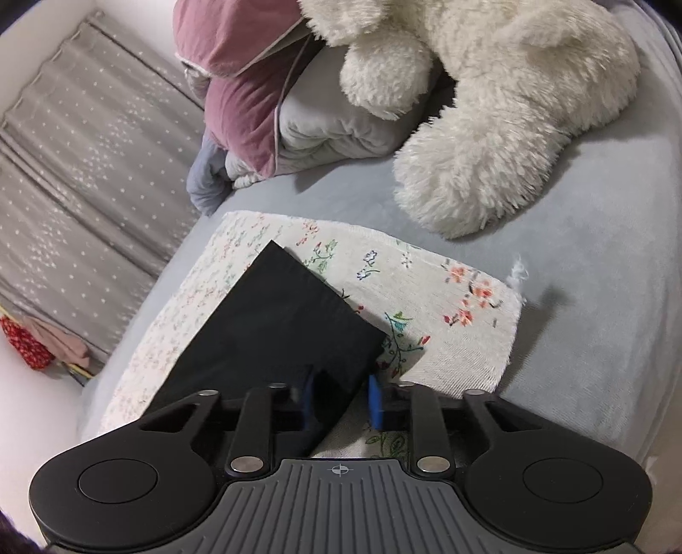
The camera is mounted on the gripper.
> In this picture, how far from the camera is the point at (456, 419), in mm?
It's roughly 81 mm from the lens.
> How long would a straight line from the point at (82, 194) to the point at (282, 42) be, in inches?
Around 96.8 in.
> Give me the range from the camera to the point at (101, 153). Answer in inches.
Approximately 67.2 in.
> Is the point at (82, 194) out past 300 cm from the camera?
No
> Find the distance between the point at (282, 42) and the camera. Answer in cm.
24.1 cm, roughly.
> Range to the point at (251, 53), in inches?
8.9 in or so.
